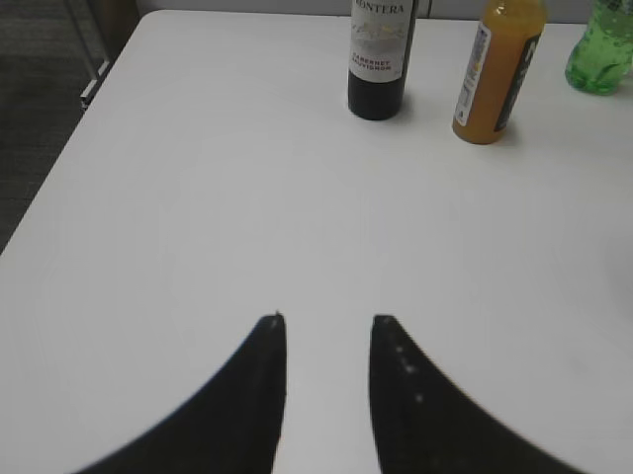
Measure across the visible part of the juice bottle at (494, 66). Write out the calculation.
Physical size ≈ 4.7 cm
Edges: (470, 58), (523, 77)
Size in pixels = sqrt((523 - 470)^2 + (77 - 58)^2) = 56 px
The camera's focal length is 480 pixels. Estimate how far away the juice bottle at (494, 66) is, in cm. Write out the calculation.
Depth = focal length * physical size / size in pixels = 480 * 4.7 / 56 = 40.3 cm
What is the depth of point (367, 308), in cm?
35.9
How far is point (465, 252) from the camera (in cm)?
38.9
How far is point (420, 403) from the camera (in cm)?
7.9
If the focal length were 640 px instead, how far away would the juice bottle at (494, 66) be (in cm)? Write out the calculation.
Depth = focal length * physical size / size in pixels = 640 * 4.7 / 56 = 53.7 cm
